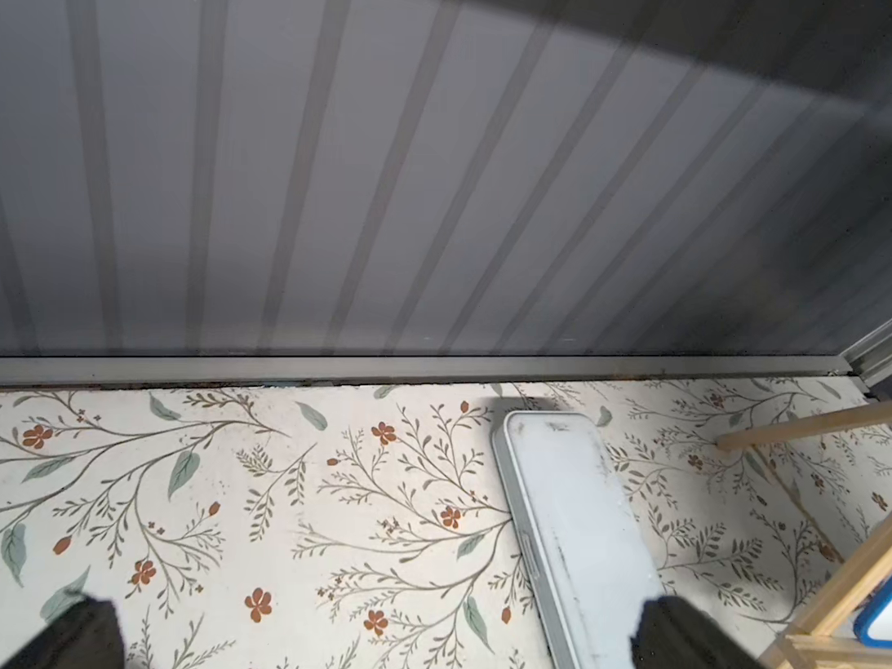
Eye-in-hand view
If I wanted my jaws lined up with the wooden easel, how far would I slide sideways in cm?
25.7 to the right
Looking at this photo, what's the depth of the wooden easel in cm? Number only.
32.2
How far vertically does the wooden easel sit from the gripper's forward line, in the gripper's own frame in cm?
22.4 down
